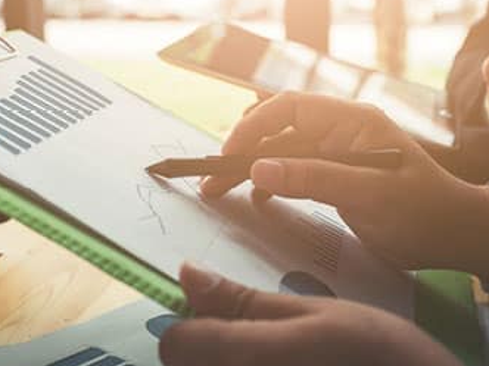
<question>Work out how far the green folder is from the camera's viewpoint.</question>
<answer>roughly 0.498 m</answer>
